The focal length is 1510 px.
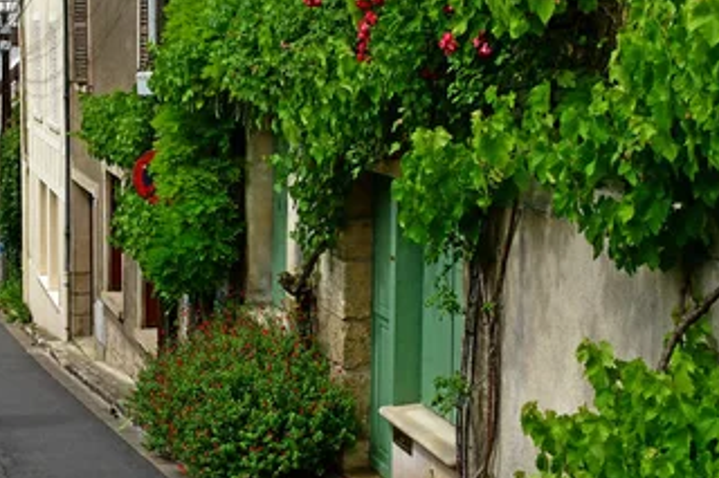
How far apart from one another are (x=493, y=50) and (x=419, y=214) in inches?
32.0

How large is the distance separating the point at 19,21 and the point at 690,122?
24.4 meters

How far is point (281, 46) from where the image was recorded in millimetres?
9466

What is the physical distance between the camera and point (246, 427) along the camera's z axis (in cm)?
965

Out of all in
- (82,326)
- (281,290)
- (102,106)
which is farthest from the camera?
(82,326)

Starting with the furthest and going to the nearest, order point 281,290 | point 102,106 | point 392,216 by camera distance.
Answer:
point 102,106 → point 281,290 → point 392,216

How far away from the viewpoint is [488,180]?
6.70 m

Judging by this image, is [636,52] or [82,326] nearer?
[636,52]

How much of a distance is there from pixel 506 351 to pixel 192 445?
3.08 metres

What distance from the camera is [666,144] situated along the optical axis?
472cm

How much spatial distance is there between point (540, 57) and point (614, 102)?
1656 millimetres

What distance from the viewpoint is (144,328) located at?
17.3 metres

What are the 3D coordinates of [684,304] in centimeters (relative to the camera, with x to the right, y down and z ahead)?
(126, 25, 583)

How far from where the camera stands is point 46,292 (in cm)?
2561

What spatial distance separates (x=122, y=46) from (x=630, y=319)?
1264cm

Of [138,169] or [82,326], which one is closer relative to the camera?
[138,169]

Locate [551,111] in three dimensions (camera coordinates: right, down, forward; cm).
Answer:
(84, -56, 659)

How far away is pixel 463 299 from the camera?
8.19 meters

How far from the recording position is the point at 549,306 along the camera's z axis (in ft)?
22.9

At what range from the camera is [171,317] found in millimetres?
14720

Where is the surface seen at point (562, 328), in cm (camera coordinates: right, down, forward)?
(92, 41, 684)

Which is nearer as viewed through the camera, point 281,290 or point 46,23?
point 281,290

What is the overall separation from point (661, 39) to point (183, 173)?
7892mm
